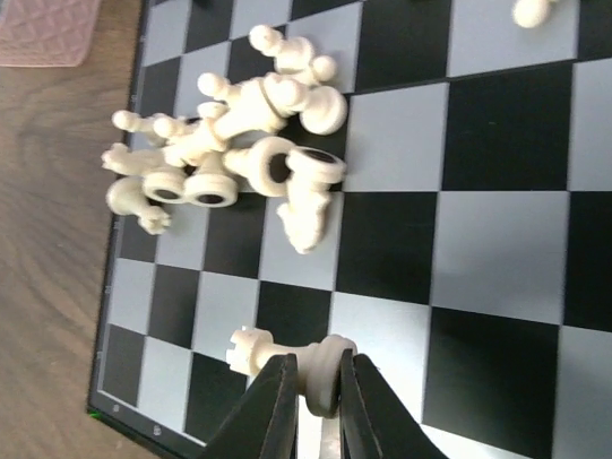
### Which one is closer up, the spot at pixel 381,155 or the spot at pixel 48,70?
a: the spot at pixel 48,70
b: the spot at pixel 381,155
b: the spot at pixel 381,155

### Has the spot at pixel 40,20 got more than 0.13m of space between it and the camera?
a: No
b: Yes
b: Yes

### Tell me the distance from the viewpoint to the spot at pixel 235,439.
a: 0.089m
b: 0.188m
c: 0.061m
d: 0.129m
c: 0.061m

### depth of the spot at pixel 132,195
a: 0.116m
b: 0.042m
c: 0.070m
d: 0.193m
d: 0.193m

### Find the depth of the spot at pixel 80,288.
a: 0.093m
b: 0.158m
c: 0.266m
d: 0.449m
c: 0.266m

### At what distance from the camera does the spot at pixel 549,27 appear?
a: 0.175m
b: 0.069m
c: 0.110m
c: 0.110m

